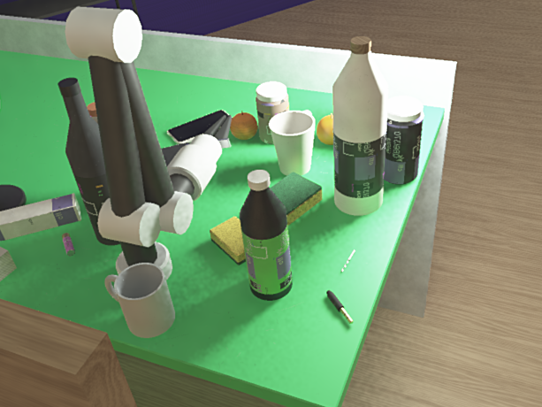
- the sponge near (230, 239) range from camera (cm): 99.8
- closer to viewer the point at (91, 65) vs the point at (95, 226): point at (91, 65)
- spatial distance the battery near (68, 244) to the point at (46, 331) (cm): 84.8
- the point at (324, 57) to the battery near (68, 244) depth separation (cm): 30.9
